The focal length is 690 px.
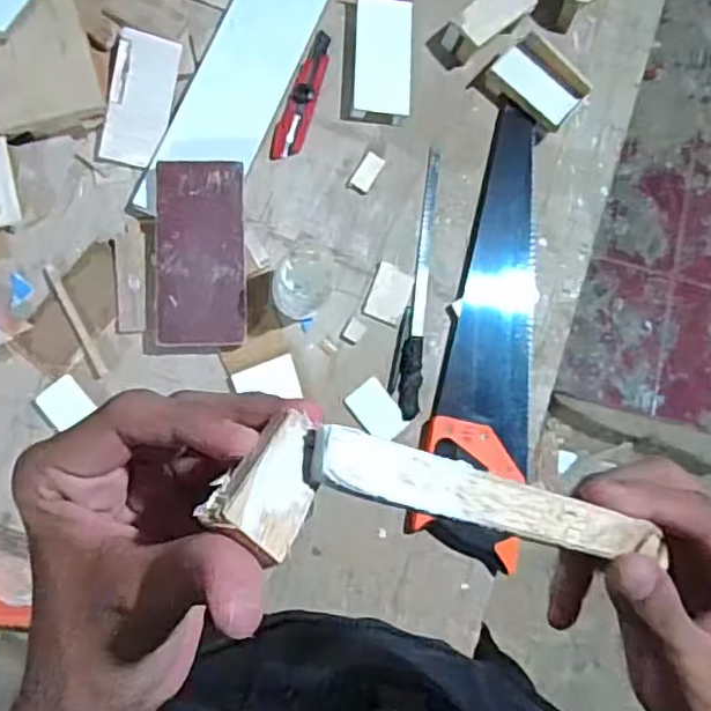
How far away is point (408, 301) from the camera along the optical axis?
0.762 m

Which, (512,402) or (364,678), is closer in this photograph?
(364,678)

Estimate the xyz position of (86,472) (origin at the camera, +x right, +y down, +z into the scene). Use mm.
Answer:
(-90, 39, 233)

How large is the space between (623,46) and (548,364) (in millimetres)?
404

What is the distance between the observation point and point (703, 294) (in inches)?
55.51

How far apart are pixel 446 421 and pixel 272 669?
34.0cm

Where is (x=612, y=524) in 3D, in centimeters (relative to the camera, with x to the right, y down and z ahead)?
(9.3, 6.1, 25.6)

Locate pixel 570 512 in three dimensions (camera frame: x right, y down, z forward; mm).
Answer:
(76, 55, 248)

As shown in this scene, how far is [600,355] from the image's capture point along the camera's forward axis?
4.532 ft

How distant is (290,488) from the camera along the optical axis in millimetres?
209

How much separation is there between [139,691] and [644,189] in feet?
4.755

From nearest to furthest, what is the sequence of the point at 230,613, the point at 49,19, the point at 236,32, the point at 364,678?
the point at 230,613 < the point at 364,678 < the point at 49,19 < the point at 236,32

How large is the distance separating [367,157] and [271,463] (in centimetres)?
62.4

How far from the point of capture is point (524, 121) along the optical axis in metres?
0.787

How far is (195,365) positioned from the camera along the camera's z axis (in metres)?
0.731

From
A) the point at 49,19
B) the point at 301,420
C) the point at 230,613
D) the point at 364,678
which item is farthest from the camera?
the point at 49,19

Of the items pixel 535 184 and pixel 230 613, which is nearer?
pixel 230 613

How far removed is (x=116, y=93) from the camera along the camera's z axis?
0.717 metres

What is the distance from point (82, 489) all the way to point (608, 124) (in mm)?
774

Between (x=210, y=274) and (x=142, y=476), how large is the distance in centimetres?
47.2

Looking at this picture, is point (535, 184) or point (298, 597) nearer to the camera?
point (298, 597)

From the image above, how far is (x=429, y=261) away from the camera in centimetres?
77.2

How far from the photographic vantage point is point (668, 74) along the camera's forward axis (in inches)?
56.44
